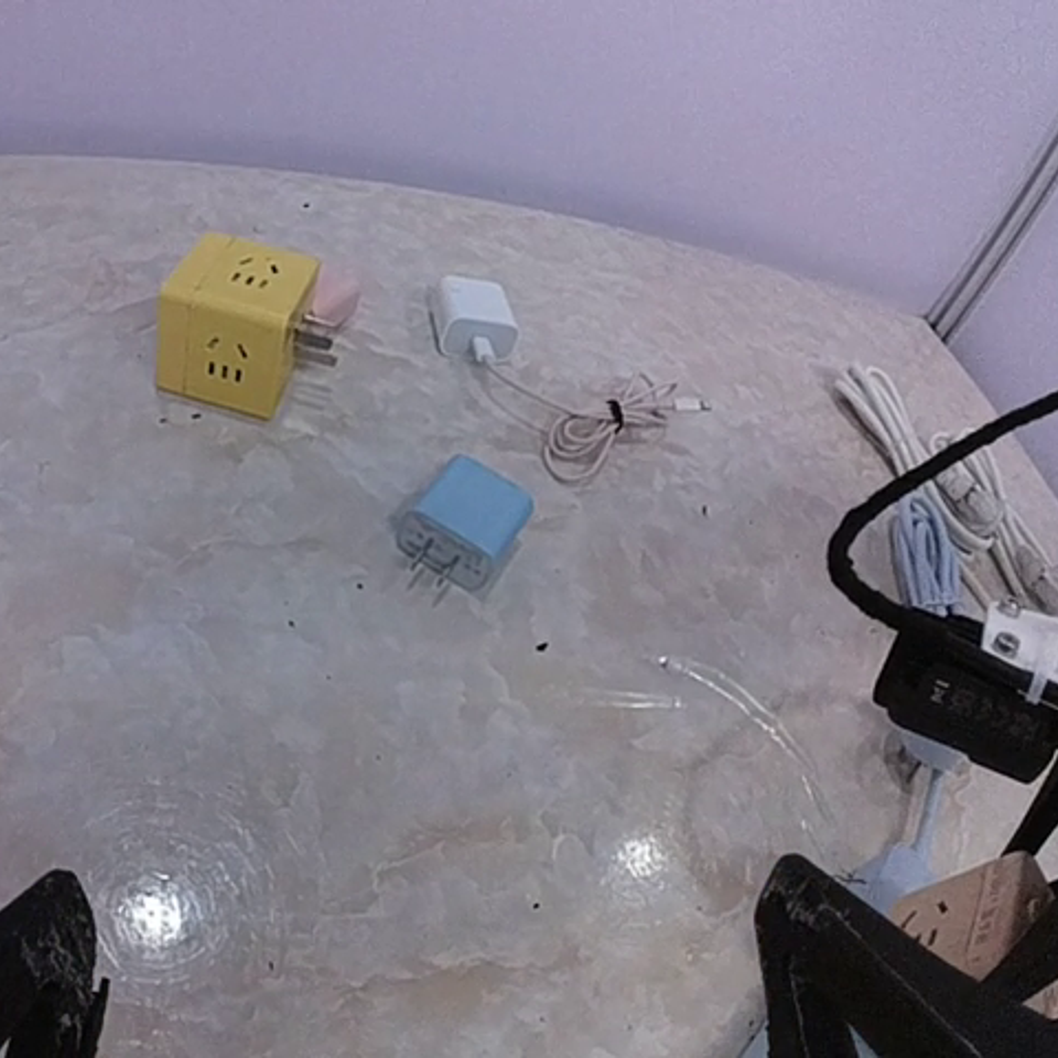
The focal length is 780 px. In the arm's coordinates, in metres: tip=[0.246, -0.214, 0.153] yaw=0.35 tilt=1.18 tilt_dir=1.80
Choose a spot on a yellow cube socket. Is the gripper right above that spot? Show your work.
Yellow cube socket: pixel (232, 307)
Where the gripper would land: (291, 1009)
Error right in the image ≈ -0.053 m
Error up in the image ≈ 0.250 m
Image right, in the arm's axes = (cos(yaw), sin(yaw)) = (cos(0.35), sin(0.35)) = (0.939, 0.343)
Image up, in the arm's axes = (-sin(yaw), cos(yaw)) = (-0.343, 0.939)
Move = error right · image right + error up · image up = -0.053 · (0.939, 0.343) + 0.250 · (-0.343, 0.939) = (-0.136, 0.217) m
Goal = tip + move = (0.246, -0.214) + (-0.136, 0.217) = (0.110, 0.003) m
Distance to move = √((-0.136)² + 0.217²) = 0.256 m
Lined up (within 0.02 m)? 0.256 ≥ 0.02, so no
